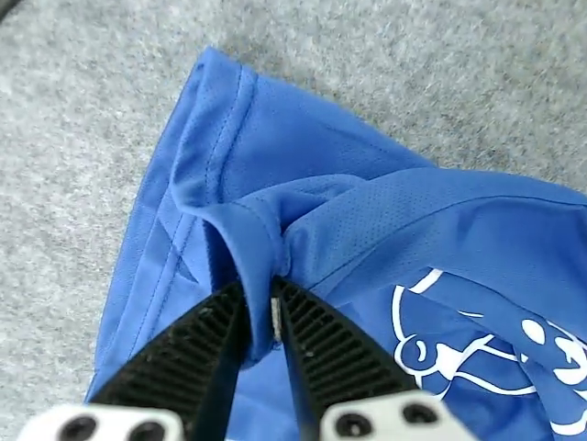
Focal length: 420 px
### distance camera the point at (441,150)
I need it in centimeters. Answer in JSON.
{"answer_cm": 17.4}

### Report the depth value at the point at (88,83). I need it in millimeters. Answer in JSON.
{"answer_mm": 164}

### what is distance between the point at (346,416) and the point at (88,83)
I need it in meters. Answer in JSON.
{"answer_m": 0.153}

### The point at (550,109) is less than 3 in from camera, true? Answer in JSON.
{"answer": false}

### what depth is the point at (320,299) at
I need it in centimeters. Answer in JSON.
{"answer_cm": 11.7}

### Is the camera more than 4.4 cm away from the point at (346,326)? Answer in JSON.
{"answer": true}

